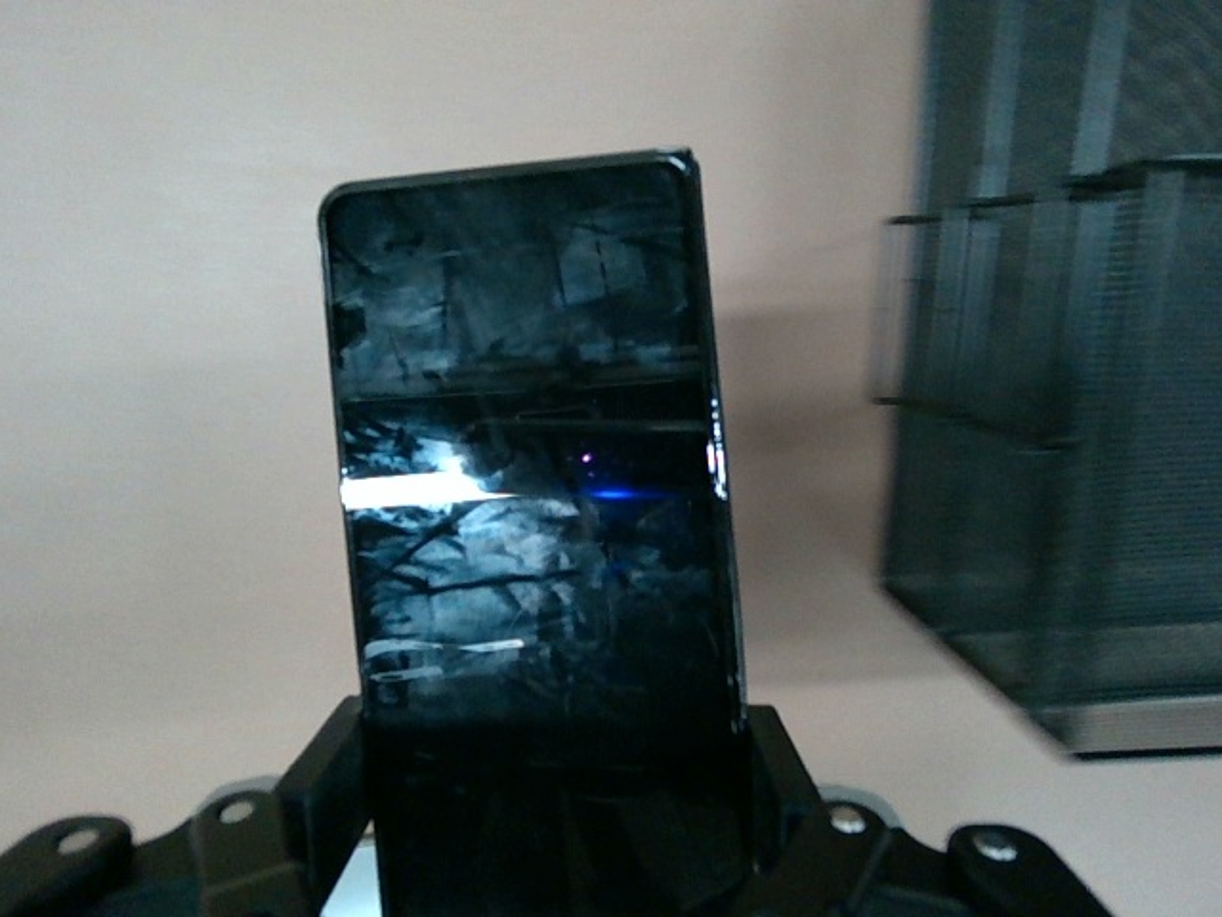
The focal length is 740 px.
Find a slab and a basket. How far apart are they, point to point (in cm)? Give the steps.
Slab: pixel (526, 480), depth ≈ 14.1 cm
Basket: pixel (1070, 383), depth ≈ 25.1 cm
Difference across the image ≈ 17.5 cm
Depth difference = 25.1 − 14.1 = 11.0 cm
Distance = √(difference across the image² + depth difference²) = √(17.5² + 11.0²) = 20.7 cm
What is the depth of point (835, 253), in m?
0.36
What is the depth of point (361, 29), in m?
0.32
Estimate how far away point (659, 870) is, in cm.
14.2
